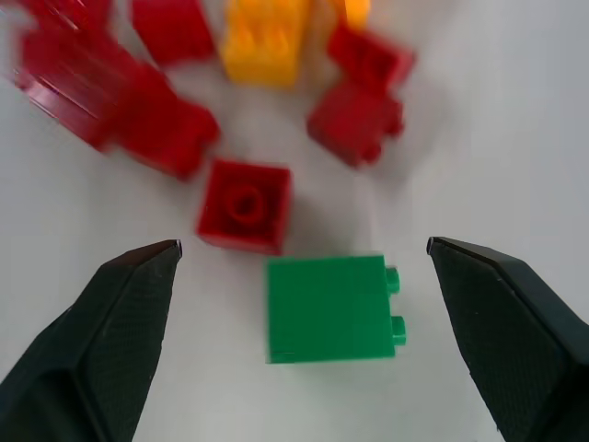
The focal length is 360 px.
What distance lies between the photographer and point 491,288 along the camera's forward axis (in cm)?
7.3

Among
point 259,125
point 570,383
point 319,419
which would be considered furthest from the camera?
point 259,125

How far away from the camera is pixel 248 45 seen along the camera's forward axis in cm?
15.1

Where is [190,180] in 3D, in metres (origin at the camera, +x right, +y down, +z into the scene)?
(-0.043, -0.018, 0.158)

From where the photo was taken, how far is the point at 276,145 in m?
0.16

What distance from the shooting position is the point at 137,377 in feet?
0.24

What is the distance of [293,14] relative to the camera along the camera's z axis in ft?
0.49

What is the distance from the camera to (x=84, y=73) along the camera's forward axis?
0.14m

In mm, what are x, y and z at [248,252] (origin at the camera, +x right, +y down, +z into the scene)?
(-16, 13, 147)

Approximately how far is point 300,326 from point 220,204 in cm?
5.4

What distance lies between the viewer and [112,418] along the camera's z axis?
63 millimetres

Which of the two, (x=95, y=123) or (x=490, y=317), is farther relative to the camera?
(x=95, y=123)

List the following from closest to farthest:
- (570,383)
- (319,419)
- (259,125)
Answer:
(570,383) → (319,419) → (259,125)

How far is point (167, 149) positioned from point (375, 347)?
0.10m

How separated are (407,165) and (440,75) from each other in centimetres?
4.6

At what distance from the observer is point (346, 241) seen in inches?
5.73

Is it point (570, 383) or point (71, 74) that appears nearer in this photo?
point (570, 383)

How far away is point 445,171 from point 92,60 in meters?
0.15

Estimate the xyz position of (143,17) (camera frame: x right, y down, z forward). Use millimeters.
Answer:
(-60, -84, 149)

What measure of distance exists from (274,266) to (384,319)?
0.120 ft

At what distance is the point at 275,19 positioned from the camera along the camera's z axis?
15.1cm
